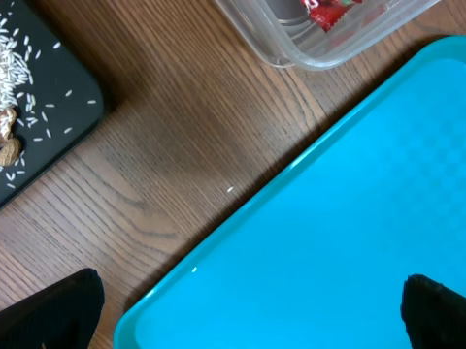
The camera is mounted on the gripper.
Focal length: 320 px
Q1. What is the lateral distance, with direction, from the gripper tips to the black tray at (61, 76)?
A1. 5.5 in to the left

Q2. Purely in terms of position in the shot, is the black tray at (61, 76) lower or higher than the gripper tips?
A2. higher

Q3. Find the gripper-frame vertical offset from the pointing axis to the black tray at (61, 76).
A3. 1.5 in up

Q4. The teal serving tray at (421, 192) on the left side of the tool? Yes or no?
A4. no

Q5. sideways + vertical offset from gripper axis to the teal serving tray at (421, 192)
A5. 5.9 in to the right and 2.6 in down

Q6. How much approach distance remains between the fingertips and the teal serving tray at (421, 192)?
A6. approx. 6.9 in

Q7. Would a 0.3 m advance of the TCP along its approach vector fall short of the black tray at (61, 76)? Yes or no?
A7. no

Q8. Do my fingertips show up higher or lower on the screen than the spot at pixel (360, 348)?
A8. higher

